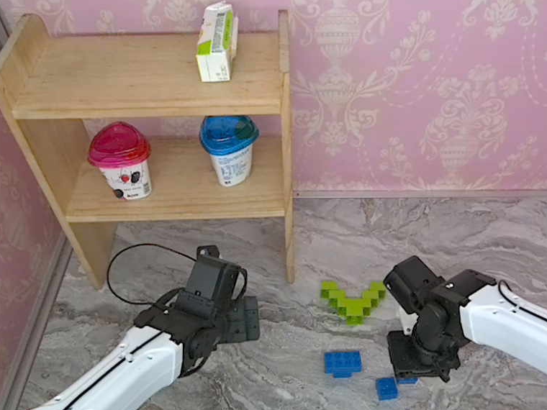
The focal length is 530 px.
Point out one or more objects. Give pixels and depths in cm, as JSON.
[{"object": "green long lego", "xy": [356, 311], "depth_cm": 100.1}, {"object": "green lego pair", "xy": [354, 309], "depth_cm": 100.2}, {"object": "blue large lego", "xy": [337, 364], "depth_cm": 92.8}, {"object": "pink lid yogurt cup", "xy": [121, 152], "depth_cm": 84.5}, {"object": "blue lid yogurt cup", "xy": [229, 140], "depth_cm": 87.1}, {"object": "wooden two-tier shelf", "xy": [44, 108], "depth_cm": 73.9}]
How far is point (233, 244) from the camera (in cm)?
114.1
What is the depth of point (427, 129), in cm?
112.4
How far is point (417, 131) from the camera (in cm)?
112.7
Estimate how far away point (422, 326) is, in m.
0.741
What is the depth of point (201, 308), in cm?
67.3
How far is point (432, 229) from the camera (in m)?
1.171
